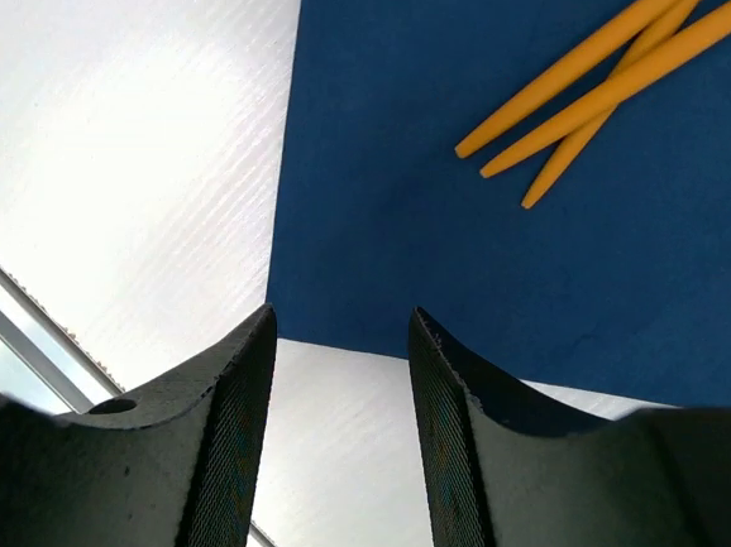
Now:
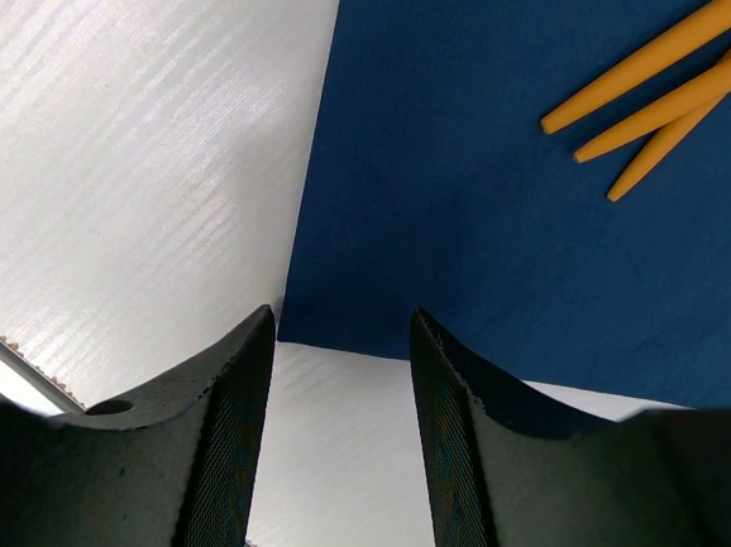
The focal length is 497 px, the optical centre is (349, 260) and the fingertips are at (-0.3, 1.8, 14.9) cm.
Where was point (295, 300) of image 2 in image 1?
[281, 295]
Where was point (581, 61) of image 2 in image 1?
[480, 100]
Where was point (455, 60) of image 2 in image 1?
[382, 107]
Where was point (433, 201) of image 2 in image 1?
[378, 215]
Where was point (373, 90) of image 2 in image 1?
[323, 134]
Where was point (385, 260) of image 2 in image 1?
[350, 264]
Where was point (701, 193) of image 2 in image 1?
[608, 197]
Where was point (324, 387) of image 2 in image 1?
[319, 382]
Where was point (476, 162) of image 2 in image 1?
[407, 183]
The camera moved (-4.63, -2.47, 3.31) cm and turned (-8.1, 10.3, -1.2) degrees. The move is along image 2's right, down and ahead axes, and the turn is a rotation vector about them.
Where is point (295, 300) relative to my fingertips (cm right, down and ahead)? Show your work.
Same point in image 1: (281, 295)
Lens distortion: small
Corrected for the turn = (281, 295) rotated by (8.1, -10.3, 1.2) degrees = (186, 222)
Disparity in x = 186 - 295 = -109 px
Pixels from centre = 186 - 349 = -163 px
Depth = (focal length * move right - pixels from centre * move ahead) / disparity = (497 * (-4.63) - (-163) * 3.31) / (-109) = (-2301.11 - (-539.53)) / (-109) = -1761.58 / (-109) = 16.2 cm
Right of the camera = (x - centre x) * depth / focal length = (295 - 349) * 16.2 / 497 = -1.8 cm
Down from the camera = (y - centre y) * depth / focal length = (300 - 260) * 16.2 / 497 = 1.3 cm
From the fingertips = (right, down, depth) - fingertips = (-1.8, 1.3, 16.2) - (-0.3, 1.8, 14.9) = (-1.5, -0.5, 1.3) cm
Between the fingers? maybe
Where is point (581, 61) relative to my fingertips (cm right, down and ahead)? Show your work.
Same point in image 1: (480, 100)
Lens distortion: small
Corrected for the turn = (480, 100) rotated by (8.1, -10.3, 1.2) degrees = (396, 27)
Disparity in x = 396 - 581 = -185 px
Pixels from centre = 396 - 349 = 47 px
Depth = (focal length * move right - pixels from centre * move ahead) / disparity = (497 * (-4.63) - 47 * 3.31) / (-185) = (-2301.11 - 155.57) / (-185) = -2456.68 / (-185) = 13.3 cm
Right of the camera = (x - centre x) * depth / focal length = (581 - 349) * 13.3 / 497 = 6.2 cm
Down from the camera = (y - centre y) * depth / focal length = (61 - 260) * 13.3 / 497 = -5.3 cm
From the fingertips = (right, down, depth) - fingertips = (6.2, -5.3, 13.3) - (-0.3, 1.8, 14.9) = (6.5, -7.1, -1.6) cm
Between the fingers? no
